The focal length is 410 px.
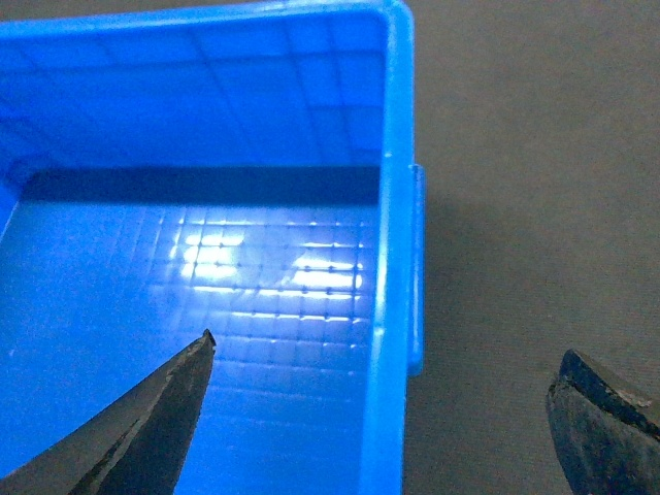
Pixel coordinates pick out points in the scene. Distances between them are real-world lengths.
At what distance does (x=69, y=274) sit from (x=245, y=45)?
279 millimetres

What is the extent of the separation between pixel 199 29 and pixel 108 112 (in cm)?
13.7

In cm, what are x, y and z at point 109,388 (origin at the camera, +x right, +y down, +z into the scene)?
(-18.8, 10.9, 33.8)

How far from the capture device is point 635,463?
0.236ft

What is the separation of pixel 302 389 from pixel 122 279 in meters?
0.202

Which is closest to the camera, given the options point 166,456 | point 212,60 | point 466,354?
point 166,456

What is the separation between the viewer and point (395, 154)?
0.214m

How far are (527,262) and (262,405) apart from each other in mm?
247

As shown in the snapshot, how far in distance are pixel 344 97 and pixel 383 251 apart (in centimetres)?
16.9

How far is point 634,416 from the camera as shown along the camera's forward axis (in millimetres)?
73

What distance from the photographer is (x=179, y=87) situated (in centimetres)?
31.1

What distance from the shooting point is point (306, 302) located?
0.345 metres

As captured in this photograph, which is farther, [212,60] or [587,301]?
[587,301]

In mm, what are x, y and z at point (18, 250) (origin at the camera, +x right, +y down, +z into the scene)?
(-324, -6, 414)

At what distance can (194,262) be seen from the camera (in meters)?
0.378

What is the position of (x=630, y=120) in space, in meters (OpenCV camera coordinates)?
(0.289, -0.134, 0.404)

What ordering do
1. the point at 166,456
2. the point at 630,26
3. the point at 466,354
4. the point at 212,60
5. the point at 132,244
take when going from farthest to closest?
1. the point at 630,26
2. the point at 132,244
3. the point at 466,354
4. the point at 212,60
5. the point at 166,456

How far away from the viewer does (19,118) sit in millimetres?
367

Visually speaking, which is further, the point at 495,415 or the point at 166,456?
the point at 495,415

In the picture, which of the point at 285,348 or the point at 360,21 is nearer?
the point at 360,21

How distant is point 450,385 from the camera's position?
1.032 feet

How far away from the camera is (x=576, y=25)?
18.66 inches

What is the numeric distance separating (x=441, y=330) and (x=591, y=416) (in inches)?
10.00
